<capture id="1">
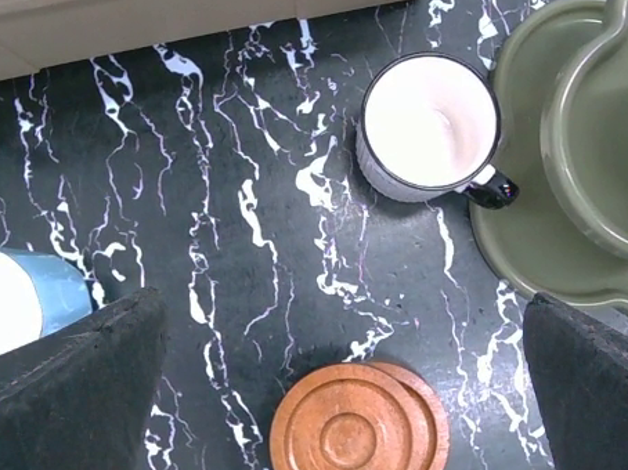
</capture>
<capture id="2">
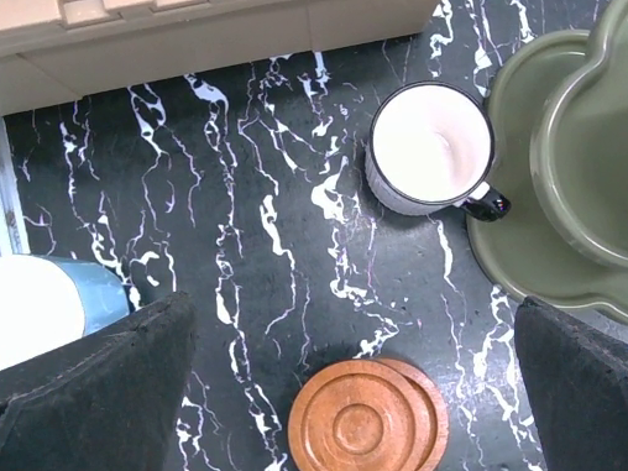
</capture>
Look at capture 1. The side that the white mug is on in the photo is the right.
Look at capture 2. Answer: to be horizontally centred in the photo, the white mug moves left.
